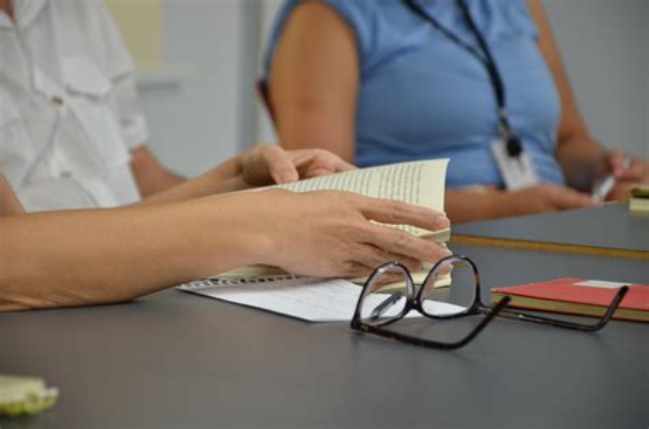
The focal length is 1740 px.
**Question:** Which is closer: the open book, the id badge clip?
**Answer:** The open book.

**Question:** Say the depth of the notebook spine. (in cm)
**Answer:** 142 cm.

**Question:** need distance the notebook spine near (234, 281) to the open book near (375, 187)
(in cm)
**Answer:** 15 cm.

